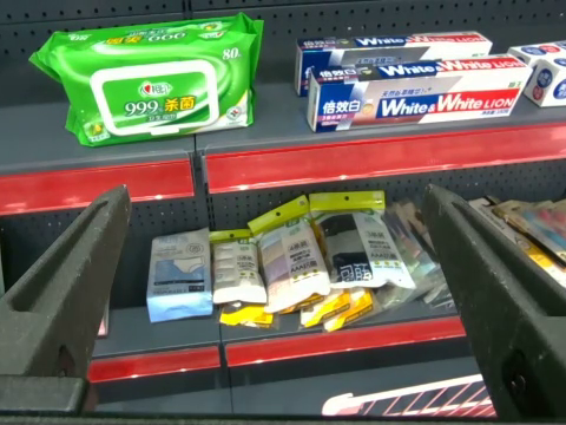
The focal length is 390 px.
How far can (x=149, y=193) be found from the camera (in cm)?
40.2

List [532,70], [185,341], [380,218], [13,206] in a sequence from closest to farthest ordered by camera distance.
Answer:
[13,206] < [532,70] < [185,341] < [380,218]

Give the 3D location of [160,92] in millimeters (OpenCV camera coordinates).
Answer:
(-121, -118, 370)

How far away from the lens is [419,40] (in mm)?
505

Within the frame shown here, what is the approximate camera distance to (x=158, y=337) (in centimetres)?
71.7

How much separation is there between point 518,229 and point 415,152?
66.5 cm

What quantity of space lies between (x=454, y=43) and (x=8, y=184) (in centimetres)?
54.1

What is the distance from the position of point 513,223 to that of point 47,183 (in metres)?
1.00

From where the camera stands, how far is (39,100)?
475 millimetres

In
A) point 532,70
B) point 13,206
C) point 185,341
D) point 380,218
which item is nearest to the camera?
point 13,206

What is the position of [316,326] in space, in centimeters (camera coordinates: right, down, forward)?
(6.7, 23.2, 79.5)

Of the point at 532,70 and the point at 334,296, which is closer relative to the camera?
the point at 532,70

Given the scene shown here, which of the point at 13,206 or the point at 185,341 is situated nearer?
the point at 13,206

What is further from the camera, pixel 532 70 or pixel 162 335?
pixel 162 335

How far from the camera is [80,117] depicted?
37.4 cm

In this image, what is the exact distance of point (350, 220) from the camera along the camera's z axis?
2.868 ft

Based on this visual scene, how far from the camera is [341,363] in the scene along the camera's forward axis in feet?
3.13

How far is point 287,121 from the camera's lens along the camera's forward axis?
466 millimetres

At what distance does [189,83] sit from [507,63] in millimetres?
365

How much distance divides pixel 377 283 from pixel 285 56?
0.46 meters

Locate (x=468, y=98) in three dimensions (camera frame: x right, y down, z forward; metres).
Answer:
(0.215, -0.133, 0.472)

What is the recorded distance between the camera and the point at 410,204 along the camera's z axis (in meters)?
1.00

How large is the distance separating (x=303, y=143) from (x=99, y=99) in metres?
0.22
